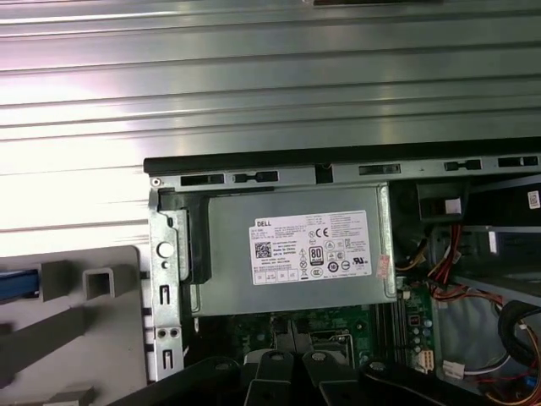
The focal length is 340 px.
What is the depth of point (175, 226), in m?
0.202
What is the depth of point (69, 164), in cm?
37.3
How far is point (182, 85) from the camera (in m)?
0.380
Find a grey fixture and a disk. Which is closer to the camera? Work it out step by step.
Grey fixture: pixel (111, 330), depth ≈ 35.8 cm
Disk: pixel (19, 283), depth ≈ 29.8 cm
Comparison: 29.8 < 35.8
Closer to the camera: disk
